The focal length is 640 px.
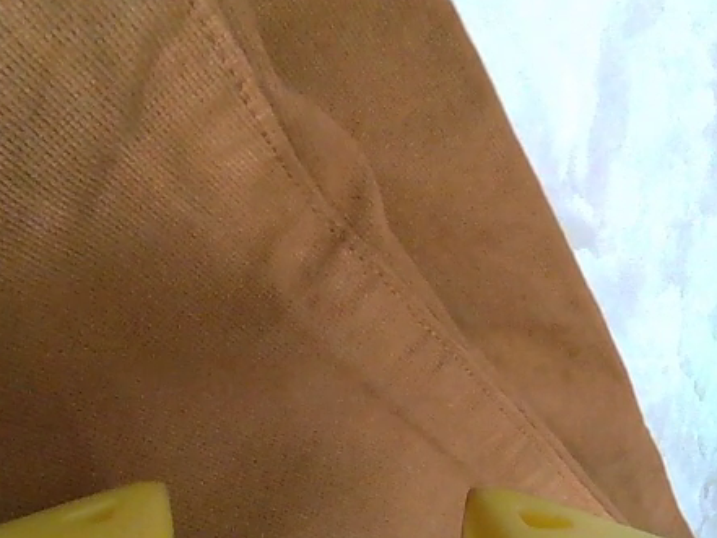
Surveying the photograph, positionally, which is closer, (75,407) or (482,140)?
(75,407)

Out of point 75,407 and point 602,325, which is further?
point 602,325

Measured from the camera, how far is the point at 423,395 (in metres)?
0.151

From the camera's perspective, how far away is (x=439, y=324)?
15.2 cm

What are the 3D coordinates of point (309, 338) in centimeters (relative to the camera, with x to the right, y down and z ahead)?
(-1.0, 1.4, 12.9)

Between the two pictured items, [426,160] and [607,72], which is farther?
[607,72]

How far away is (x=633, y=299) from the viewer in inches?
9.23

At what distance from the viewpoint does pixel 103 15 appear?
0.091 meters

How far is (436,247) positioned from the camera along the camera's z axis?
153 mm

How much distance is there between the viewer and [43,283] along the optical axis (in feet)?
0.308

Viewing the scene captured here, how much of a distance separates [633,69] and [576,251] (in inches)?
2.32

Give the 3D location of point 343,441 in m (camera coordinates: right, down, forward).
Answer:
(-0.003, 0.037, 0.137)

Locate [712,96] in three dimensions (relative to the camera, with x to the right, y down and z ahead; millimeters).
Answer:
(132, -64, 248)

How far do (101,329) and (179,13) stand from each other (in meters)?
0.051

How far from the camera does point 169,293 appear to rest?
0.108 metres

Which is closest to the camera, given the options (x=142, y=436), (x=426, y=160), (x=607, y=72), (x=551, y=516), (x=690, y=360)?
(x=551, y=516)

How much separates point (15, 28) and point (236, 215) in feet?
0.148

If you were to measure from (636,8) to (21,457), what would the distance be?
0.201m

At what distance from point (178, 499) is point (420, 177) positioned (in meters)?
0.084

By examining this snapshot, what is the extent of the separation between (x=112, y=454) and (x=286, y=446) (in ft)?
0.116

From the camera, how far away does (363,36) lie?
0.127 m

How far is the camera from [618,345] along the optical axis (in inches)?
9.14

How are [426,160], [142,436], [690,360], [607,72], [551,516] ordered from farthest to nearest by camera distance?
1. [690,360]
2. [607,72]
3. [426,160]
4. [142,436]
5. [551,516]
